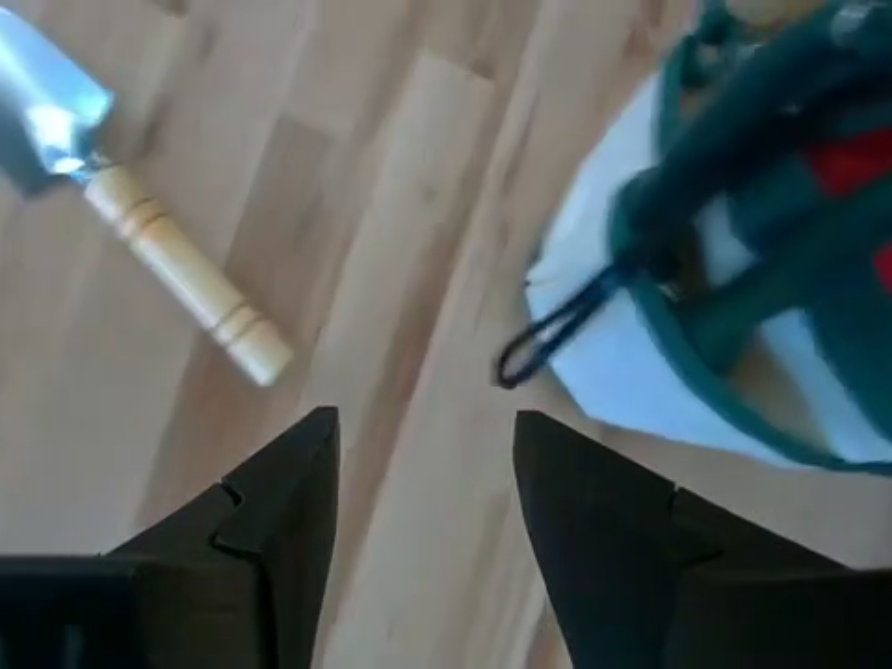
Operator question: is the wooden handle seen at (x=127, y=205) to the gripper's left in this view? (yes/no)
yes

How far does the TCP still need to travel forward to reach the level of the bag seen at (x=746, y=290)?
That'd be 4.5 centimeters.

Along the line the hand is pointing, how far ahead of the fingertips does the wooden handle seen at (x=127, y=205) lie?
Roughly 12.0 centimeters.

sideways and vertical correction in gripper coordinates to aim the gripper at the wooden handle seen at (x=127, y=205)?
The gripper should go 9.8 centimeters to the left and 2.8 centimeters up.

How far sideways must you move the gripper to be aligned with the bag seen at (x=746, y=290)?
8.1 centimeters to the right, approximately.

